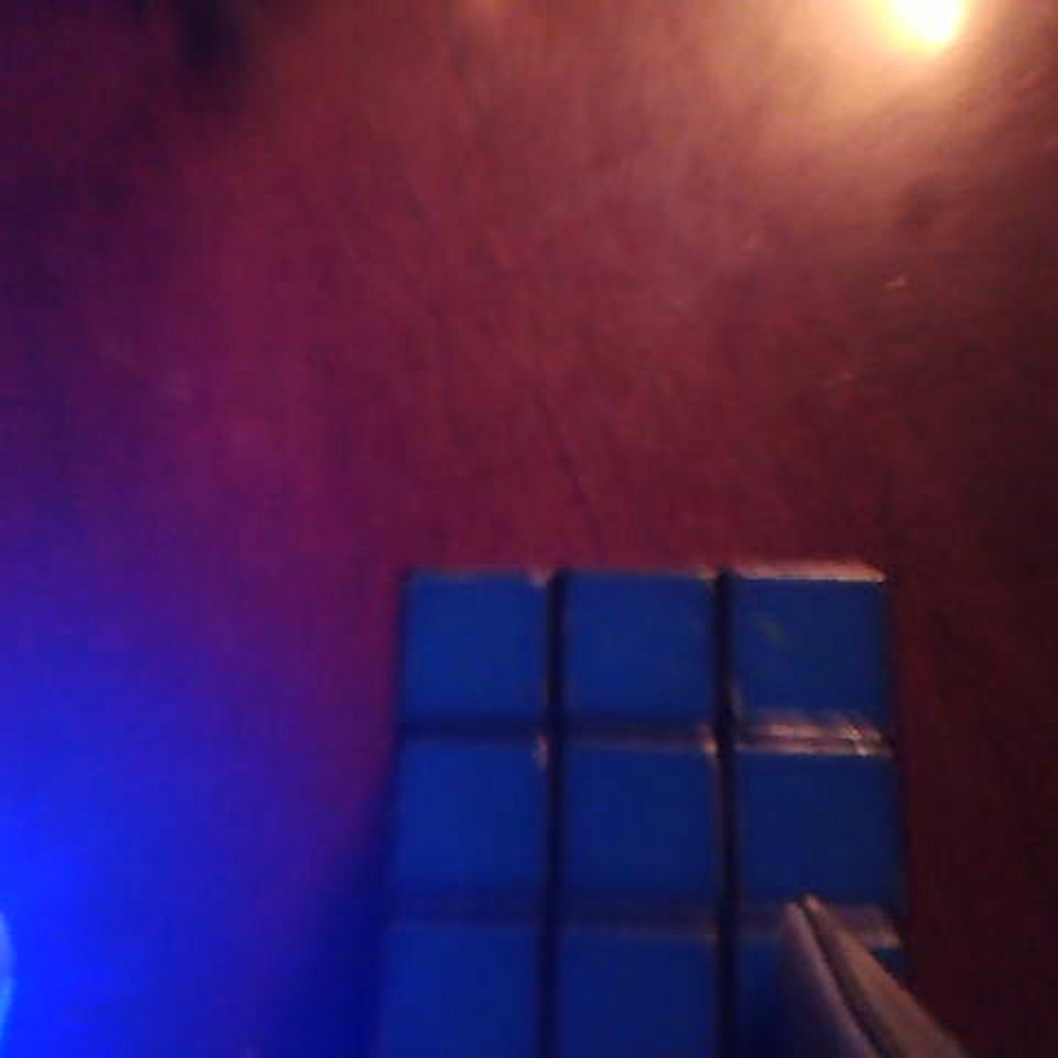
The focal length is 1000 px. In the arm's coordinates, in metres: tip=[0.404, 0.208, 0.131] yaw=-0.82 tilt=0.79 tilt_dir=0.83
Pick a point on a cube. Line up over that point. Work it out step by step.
Cube: pixel (642, 796)
Where the gripper would land: (421, 894)
Offset right in the picture ≈ 0.024 m
Offset up in the picture ≈ 0.011 m
Picture right, in the arm's axes = (cos(yaw), sin(yaw)) = (cos(-0.82), sin(-0.82)) = (0.682, -0.731)
Picture up, in the arm's axes = (-sin(yaw), cos(yaw)) = (0.731, 0.682)
Move = offset right × picture right + offset up × picture up = 0.024 × (0.682, -0.731) + 0.011 × (0.731, 0.682) = (0.024, -0.010) m
Goal = tip + move = (0.404, 0.208) + (0.024, -0.010) = (0.428, 0.198) m
Length of the move = √(0.024² + (-0.010)²) = 0.026 m
Lined up before moving (within 0.02 m)? 0.026 ≥ 0.02, so no
